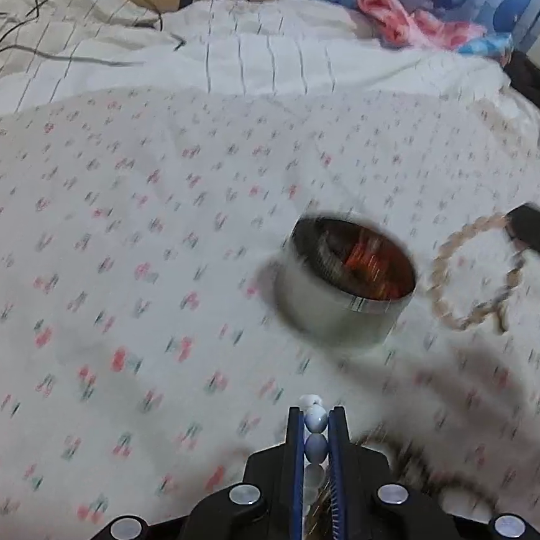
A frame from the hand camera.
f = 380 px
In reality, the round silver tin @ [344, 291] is 9 centimeters wide.
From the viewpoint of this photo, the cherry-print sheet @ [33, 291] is 21 centimeters away.
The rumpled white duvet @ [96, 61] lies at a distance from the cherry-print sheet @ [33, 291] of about 46 centimeters.
